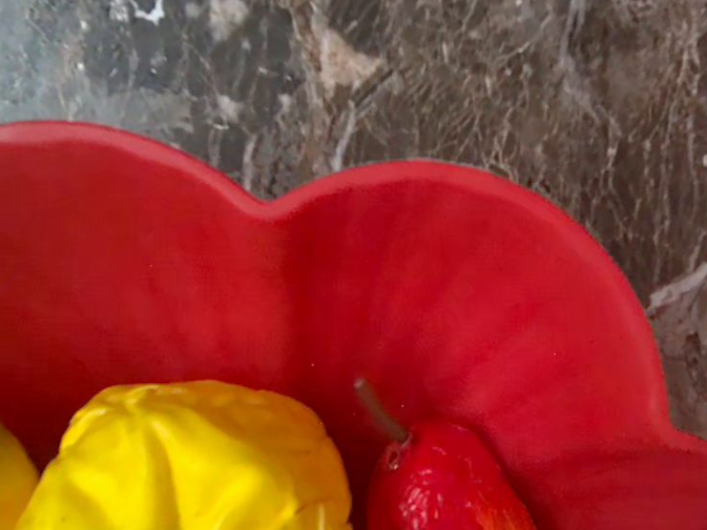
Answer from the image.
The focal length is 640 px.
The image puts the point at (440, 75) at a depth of 16.5 cm.
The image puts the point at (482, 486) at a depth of 14.0 cm.
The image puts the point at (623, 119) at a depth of 16.5 cm.
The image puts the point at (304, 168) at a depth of 16.7 cm.
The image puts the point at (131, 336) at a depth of 15.0 cm.
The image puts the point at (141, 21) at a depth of 16.4 cm.
